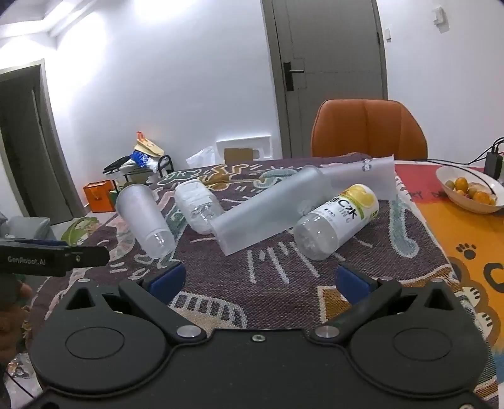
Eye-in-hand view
Q: Sweeping the lemon-label bottle at (328, 226) farther from the frosted translucent plastic cup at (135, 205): fingers go on which side of the lemon-label bottle at (328, 226), right or left, in the camera view? Format: JSON
A: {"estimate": "left"}
Q: Suppose this picture is shown in a mirrored, selfie-style preview. Does the lemon-label bottle at (328, 226) appear on the left or right side of the frosted translucent plastic cup? Format: JSON
A: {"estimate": "left"}
